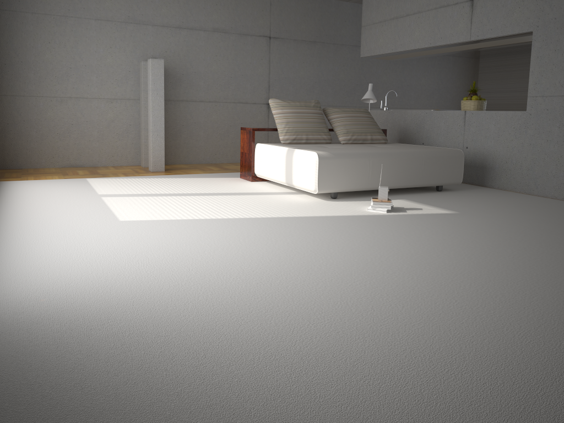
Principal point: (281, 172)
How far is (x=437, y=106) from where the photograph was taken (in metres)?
11.1

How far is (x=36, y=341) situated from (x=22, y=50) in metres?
6.49

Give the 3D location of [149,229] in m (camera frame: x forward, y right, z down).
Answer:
(3.75, -1.02, 0.44)

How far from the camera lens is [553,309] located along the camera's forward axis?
2.35 meters

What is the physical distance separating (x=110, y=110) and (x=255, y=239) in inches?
206

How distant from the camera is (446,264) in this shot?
3.05m

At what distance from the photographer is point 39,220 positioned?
13.1 feet

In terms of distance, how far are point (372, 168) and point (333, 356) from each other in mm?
3721

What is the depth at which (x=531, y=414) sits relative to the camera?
4.97 feet

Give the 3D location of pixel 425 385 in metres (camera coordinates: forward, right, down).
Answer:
(1.66, 0.49, 0.73)

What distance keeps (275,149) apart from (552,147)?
3236 millimetres

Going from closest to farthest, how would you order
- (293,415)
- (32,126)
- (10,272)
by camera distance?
(293,415) < (10,272) < (32,126)

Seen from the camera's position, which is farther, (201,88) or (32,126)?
(201,88)

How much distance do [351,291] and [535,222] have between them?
261 cm

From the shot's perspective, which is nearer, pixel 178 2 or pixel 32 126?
pixel 32 126

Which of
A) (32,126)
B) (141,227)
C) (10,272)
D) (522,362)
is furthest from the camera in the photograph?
(32,126)

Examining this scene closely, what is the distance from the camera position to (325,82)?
9.64m

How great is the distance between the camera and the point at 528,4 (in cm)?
587

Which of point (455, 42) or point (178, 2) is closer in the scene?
point (455, 42)

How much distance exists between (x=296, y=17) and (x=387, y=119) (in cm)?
269

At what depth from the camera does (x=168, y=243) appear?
3389 millimetres

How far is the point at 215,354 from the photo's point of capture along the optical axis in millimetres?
1841

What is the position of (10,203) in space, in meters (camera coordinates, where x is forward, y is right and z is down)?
(4.67, -2.60, 0.30)
